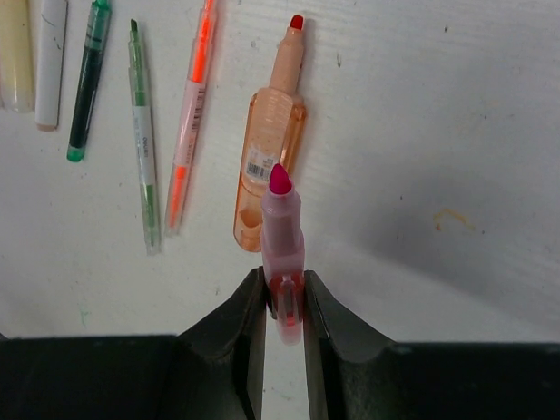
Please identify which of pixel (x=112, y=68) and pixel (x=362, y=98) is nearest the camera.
Pixel (x=362, y=98)
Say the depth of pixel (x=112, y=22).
~0.206 meters
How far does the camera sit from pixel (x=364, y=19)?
~0.141 meters
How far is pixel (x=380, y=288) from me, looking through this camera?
~0.176 meters
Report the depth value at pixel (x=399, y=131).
~0.148 meters
